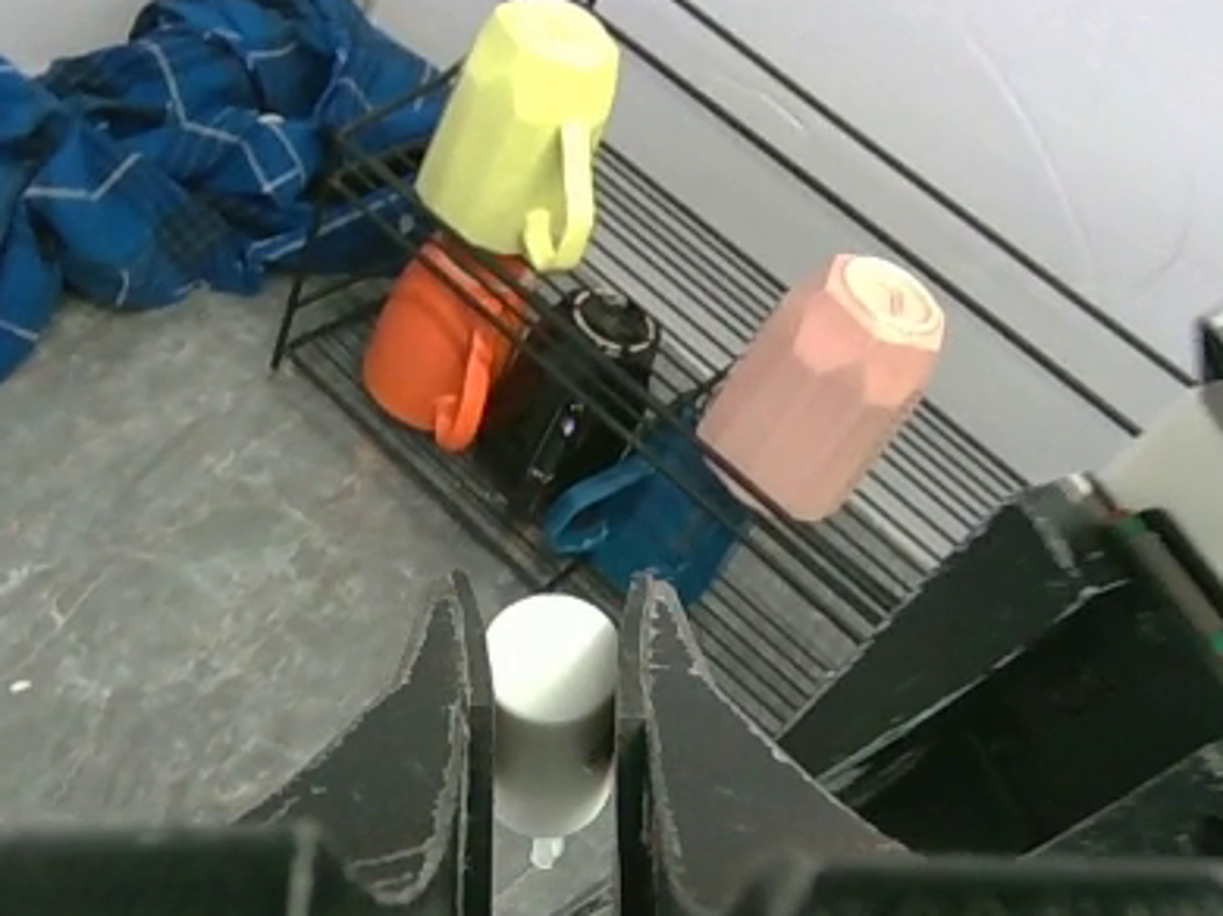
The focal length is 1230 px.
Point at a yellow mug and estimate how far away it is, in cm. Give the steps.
Position in the image: (506, 180)
Endpoints: (487, 250), (579, 6)
Apparent size = √((579 - 487)² + (250 - 6)²) = 261 px
Actual size ≈ 12.8 cm
Depth = focal length × actual size / apparent size = 1230 × 12.8 / 261 = 60.3 cm
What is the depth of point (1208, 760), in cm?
17.2
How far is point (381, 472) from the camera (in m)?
0.705
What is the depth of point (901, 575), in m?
0.807
